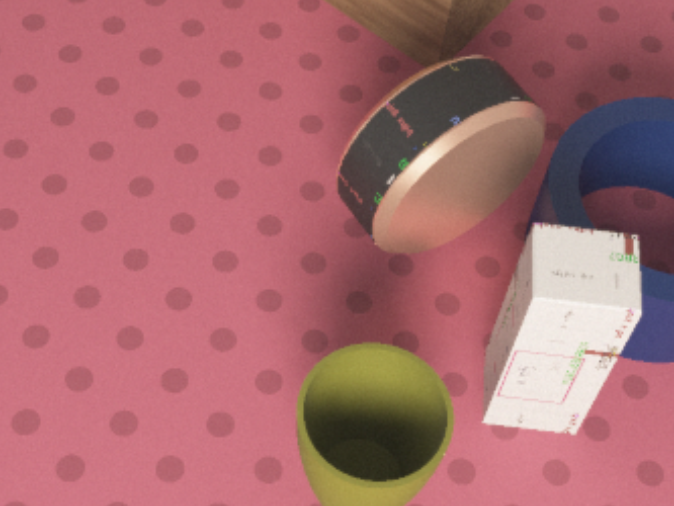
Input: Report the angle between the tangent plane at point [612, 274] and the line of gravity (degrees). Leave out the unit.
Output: 90
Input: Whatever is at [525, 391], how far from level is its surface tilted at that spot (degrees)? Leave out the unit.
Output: 90
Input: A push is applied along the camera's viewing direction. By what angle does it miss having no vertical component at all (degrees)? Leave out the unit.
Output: 57
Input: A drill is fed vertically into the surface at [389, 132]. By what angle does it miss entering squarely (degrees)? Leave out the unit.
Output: 42
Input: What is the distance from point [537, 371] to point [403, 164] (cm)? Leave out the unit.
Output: 9.1
